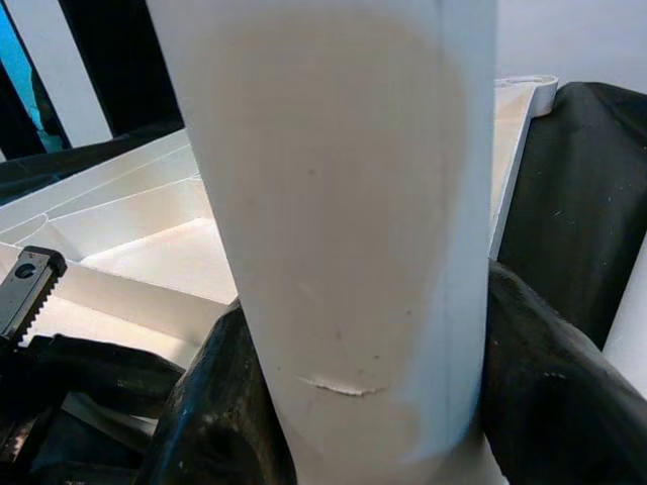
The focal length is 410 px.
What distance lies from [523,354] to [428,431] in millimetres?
18

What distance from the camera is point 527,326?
0.060 meters

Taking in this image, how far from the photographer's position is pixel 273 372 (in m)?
0.061

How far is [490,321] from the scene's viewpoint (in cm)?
6.4

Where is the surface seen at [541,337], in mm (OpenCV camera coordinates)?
(31, 14, 59)

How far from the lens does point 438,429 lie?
60 mm

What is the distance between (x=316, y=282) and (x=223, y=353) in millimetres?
20

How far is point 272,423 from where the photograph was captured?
0.062m

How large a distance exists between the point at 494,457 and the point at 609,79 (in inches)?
23.31

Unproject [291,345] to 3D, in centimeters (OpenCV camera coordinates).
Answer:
(-0.5, 1.5, 5.8)

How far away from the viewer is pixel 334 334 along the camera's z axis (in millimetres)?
55

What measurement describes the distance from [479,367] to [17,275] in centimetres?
14.5

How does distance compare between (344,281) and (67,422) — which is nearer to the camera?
(344,281)

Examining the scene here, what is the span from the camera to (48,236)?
304 mm

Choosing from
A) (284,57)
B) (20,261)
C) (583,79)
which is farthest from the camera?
(583,79)

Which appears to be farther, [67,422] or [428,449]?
[67,422]

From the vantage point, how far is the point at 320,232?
0.173 ft

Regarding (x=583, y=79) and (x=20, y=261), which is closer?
(x=20, y=261)

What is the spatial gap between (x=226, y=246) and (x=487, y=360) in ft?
0.142

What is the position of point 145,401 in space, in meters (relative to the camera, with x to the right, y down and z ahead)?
(-0.064, 0.059, 0.147)

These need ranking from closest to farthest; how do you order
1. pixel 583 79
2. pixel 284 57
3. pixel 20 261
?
1. pixel 284 57
2. pixel 20 261
3. pixel 583 79

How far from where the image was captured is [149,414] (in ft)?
0.493
